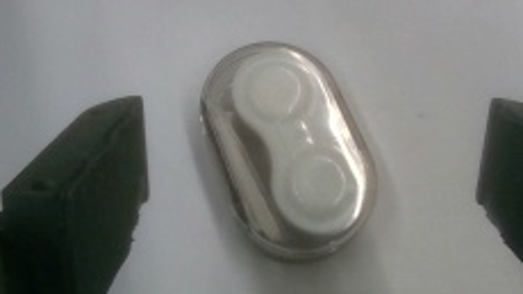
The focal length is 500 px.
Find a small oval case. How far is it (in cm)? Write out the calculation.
Position in the image: (289, 149)
Endpoints: (250, 44), (329, 250)
Apparent size = sqrt((329 - 250)^2 + (250 - 44)^2) = 221 px
Physical size ≈ 6.7 cm
Depth = focal length * physical size / apparent size = 500 * 6.7 / 221 = 15.2 cm
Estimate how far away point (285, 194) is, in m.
0.134
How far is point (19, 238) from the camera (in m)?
0.065
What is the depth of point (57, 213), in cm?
6.4
